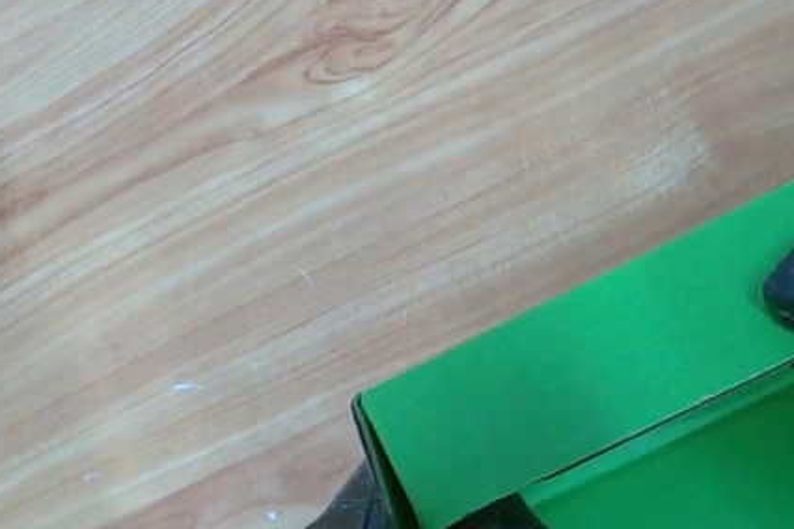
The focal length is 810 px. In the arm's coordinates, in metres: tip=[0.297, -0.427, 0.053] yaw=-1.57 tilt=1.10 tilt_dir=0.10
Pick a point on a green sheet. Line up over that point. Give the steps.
Green sheet: pixel (660, 336)
Spot straight below the gripper: (428, 466)
Offset right in the picture: about 0.039 m
Offset up in the picture: about 0.013 m
Picture right, in the arm's axes = (cos(yaw), sin(yaw)) = (cos(-1.57), sin(-1.57)) = (0.001, -1.000)
Picture up, in the arm's axes = (-sin(yaw), cos(yaw)) = (1.000, 0.001)
Move = offset right * picture right + offset up * picture up = 0.039 * (0.001, -1.000) + 0.013 * (1.000, 0.001) = (0.013, -0.039) m
New position = tip + move = (0.297, -0.427) + (0.013, -0.039) = (0.310, -0.466) m
Distance to move = sqrt(0.013^2 + (-0.039)^2) = 0.041 m
Lined up already (within 0.02 m)? 0.041 >= 0.02, so no
